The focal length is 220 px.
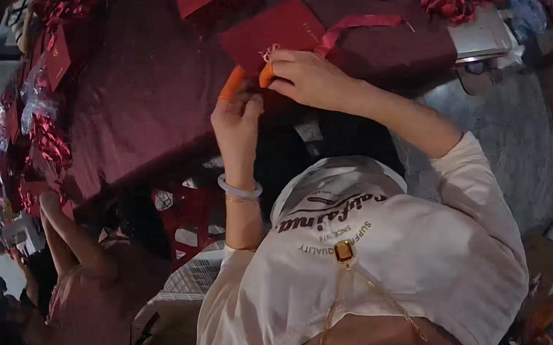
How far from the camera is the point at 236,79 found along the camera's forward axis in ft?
0.95

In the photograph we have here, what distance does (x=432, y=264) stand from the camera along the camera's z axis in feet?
0.53

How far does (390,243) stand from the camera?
20.1 cm

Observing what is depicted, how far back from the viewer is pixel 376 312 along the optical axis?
14.8cm

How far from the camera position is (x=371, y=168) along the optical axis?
0.43 metres

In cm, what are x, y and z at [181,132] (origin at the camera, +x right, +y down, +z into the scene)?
(-17.0, -7.1, 36.7)

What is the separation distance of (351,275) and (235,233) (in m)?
0.20

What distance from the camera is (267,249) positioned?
0.25 meters

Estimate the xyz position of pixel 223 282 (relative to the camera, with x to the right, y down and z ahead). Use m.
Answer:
(-0.079, 0.159, 0.291)

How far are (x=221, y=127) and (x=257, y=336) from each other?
242 mm

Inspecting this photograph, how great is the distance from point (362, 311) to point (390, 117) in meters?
0.23

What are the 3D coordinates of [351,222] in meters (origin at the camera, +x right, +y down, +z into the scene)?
(0.085, 0.057, 0.240)

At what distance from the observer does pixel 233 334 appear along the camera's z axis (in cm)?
18.0

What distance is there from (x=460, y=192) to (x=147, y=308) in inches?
37.39

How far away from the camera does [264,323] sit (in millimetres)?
179

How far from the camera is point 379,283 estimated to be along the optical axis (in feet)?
0.57
